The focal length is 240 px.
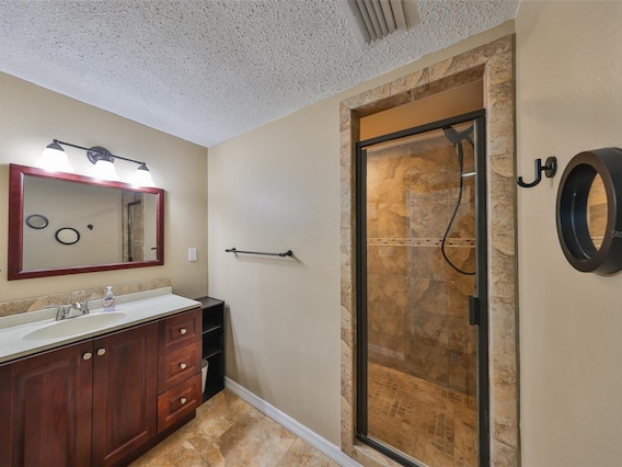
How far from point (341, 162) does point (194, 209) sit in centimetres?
149

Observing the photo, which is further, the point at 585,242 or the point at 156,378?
the point at 156,378

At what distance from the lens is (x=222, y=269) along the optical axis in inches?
85.1

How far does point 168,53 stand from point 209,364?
230 centimetres

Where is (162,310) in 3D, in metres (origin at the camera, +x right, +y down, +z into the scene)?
(-1.01, 0.52, 1.54)

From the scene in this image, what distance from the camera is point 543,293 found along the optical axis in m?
0.78

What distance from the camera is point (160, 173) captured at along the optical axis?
1944 mm

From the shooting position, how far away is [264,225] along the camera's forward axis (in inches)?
73.0

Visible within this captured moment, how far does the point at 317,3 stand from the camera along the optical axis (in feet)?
3.07

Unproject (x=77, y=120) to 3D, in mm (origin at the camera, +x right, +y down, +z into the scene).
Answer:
(-1566, -755, 1497)

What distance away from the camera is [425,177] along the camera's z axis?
195 cm

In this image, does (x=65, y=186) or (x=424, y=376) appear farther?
(x=424, y=376)

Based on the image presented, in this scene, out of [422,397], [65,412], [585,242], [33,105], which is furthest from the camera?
[422,397]

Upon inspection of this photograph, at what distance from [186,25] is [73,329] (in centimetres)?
181

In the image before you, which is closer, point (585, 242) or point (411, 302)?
point (585, 242)

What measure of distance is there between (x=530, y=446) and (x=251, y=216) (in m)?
1.90

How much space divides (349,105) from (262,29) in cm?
62

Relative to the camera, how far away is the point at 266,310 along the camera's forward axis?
1.84 m

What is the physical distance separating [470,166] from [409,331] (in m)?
1.46

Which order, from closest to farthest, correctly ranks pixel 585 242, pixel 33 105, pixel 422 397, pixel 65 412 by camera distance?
pixel 585 242, pixel 65 412, pixel 33 105, pixel 422 397

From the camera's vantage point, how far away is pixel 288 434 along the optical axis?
1648 millimetres

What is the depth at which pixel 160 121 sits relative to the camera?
1791 mm

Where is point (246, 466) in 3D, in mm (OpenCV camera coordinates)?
(-394, 1406, 1408)
